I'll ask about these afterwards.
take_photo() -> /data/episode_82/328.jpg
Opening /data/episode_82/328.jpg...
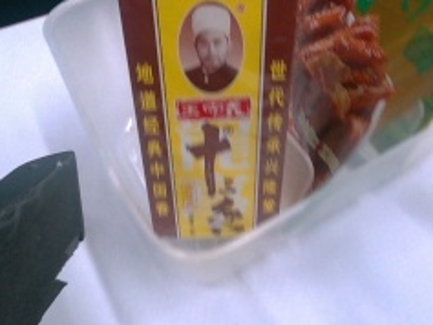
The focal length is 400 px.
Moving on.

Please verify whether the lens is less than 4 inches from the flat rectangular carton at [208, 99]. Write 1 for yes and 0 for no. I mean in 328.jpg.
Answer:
0
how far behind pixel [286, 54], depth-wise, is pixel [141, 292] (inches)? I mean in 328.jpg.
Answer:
about 2.6 inches
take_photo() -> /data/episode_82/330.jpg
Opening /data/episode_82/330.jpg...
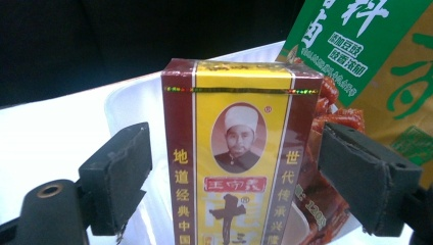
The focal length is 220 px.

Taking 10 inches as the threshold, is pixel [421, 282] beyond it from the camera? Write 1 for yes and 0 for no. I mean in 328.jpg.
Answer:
0
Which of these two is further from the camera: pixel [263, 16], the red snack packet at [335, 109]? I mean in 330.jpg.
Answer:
pixel [263, 16]
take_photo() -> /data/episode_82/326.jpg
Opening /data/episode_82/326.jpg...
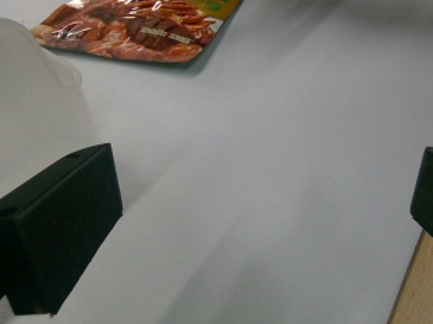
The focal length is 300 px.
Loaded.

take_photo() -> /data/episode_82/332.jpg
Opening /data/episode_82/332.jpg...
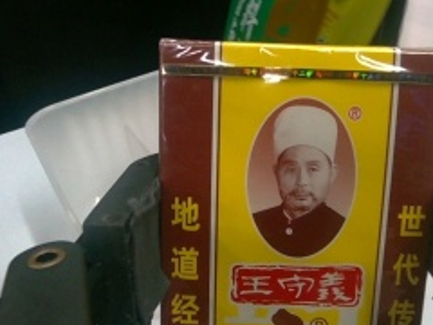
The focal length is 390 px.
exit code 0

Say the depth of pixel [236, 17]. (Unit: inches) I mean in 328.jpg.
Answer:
about 5.0 inches
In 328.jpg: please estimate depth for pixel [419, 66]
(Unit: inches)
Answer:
about 6.1 inches
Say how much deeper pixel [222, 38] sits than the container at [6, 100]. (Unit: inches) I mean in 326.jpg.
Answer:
about 5.7 inches
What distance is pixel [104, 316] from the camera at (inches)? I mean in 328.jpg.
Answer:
about 7.8 inches
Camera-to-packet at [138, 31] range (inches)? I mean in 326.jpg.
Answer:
about 10.3 inches
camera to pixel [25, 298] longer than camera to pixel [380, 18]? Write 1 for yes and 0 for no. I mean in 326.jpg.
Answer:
0
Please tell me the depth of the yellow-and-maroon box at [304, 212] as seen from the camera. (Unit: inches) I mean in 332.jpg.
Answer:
about 3.2 inches
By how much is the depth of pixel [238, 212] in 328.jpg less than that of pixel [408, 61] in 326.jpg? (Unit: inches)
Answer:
2.0 inches
